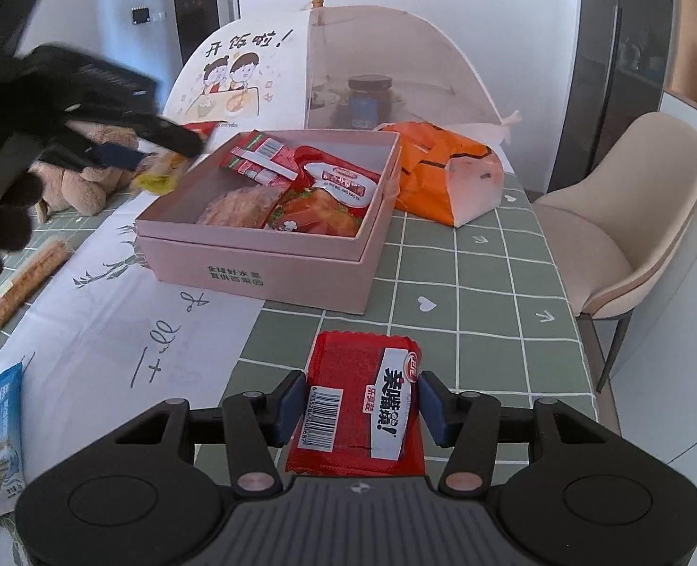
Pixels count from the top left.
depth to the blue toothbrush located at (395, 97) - blue toothbrush not visible
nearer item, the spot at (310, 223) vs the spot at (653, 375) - the spot at (310, 223)
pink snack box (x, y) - (270, 255)
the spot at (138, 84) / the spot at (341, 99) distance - 409 mm
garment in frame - no
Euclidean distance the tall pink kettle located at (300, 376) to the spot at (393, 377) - not in the image
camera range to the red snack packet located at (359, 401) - 121 mm
